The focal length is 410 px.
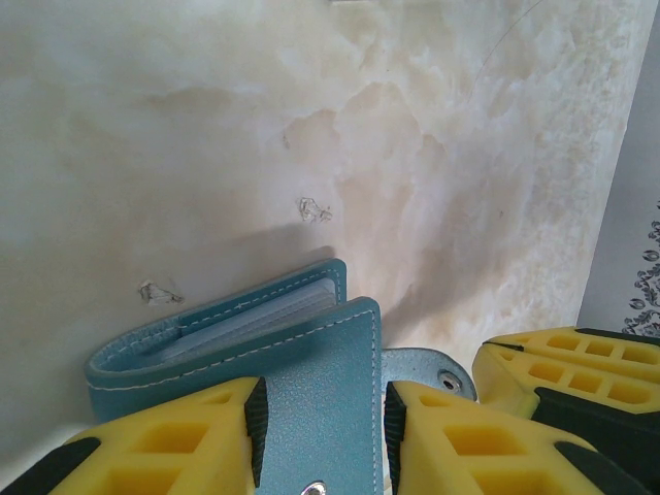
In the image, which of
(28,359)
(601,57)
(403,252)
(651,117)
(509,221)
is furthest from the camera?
(651,117)

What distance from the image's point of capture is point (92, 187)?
8.3 cm

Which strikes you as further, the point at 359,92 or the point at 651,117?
the point at 651,117

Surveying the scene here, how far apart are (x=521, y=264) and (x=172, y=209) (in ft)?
0.833

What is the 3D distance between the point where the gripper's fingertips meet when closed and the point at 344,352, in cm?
1.7

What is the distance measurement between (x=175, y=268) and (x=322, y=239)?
0.051 metres

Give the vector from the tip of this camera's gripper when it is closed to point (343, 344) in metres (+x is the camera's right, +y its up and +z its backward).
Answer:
(0.005, 0.009, -0.014)

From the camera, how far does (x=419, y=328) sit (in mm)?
197

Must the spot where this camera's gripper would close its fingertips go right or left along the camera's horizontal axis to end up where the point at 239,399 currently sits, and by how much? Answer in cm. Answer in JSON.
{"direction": "left", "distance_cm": 1.7}

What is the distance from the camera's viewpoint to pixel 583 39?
0.268m

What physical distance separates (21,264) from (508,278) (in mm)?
266

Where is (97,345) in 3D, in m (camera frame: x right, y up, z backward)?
(-0.051, -0.021, -0.091)

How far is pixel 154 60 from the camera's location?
0.086 m

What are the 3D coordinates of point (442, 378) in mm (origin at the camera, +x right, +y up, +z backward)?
(48, -51, -162)

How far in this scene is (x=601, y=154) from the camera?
370 millimetres

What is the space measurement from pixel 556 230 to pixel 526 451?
30.8 cm

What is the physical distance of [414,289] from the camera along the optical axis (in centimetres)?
18.4

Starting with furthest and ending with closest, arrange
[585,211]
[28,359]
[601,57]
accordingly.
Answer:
[585,211]
[601,57]
[28,359]

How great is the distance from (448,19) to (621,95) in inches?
12.65

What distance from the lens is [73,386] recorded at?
0.089 m

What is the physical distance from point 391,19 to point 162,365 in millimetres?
126

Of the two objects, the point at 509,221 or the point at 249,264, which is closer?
the point at 249,264

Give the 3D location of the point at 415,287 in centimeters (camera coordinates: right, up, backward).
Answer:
(4.2, -1.6, -18.5)

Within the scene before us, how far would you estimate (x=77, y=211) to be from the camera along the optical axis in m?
0.082

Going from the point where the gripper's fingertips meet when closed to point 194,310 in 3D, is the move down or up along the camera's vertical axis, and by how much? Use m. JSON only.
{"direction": "up", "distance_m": 0.019}

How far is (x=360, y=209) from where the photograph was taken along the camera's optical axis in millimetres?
145
